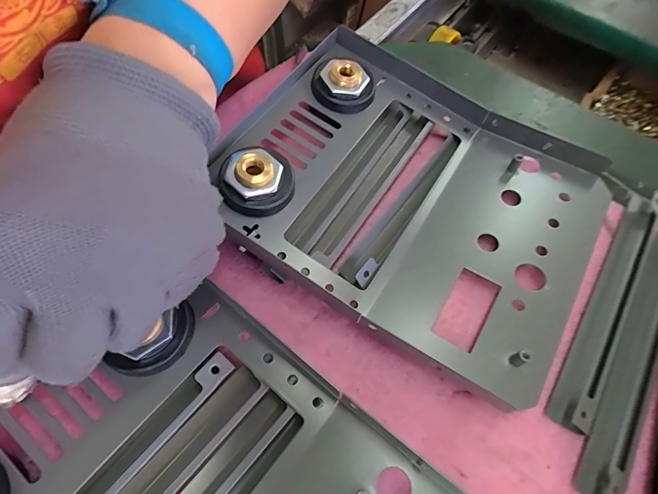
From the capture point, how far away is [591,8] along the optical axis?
0.339 meters

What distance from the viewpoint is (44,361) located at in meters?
0.124

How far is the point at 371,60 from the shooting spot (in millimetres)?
255

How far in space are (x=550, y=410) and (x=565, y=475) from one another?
0.085 feet

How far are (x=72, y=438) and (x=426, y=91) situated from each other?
25.3cm

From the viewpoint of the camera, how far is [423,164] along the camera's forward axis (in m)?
0.243

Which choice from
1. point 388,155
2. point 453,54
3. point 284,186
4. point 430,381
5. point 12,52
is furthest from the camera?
point 453,54

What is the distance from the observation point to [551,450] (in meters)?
0.173

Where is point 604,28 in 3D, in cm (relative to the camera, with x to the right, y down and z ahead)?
(22.7, -18.1, 33.1)

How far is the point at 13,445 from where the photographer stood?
0.151 metres

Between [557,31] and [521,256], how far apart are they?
26.7 centimetres

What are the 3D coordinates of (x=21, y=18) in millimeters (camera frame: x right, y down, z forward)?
(-109, -81, 142)

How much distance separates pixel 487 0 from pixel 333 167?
13.09 inches

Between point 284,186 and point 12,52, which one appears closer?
point 12,52

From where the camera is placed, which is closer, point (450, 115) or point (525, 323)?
point (525, 323)

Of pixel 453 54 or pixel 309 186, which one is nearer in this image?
pixel 309 186

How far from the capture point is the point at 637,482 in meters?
0.169

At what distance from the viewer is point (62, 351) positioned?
12.3cm

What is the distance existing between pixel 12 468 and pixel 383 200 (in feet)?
0.663

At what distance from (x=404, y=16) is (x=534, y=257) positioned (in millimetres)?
235

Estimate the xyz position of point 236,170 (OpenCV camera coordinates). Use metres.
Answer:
(-0.045, -0.037, 0.194)

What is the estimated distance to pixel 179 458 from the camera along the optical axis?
17.5cm

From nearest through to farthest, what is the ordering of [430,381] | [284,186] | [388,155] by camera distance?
1. [430,381]
2. [284,186]
3. [388,155]
